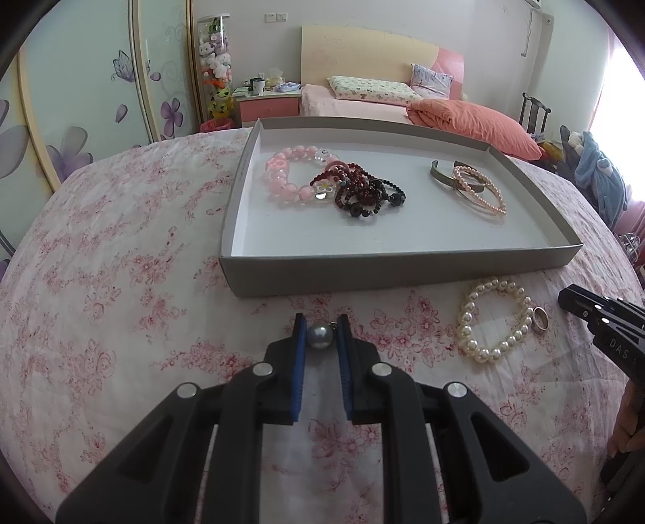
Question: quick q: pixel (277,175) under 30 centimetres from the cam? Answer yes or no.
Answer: yes

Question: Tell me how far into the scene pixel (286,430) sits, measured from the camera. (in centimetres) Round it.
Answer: 9 centimetres

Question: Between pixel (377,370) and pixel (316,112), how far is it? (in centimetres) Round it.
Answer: 143 centimetres

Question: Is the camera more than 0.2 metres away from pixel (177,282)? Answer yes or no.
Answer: no

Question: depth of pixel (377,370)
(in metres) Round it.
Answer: 0.07 metres

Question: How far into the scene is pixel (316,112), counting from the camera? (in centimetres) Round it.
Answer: 120 centimetres

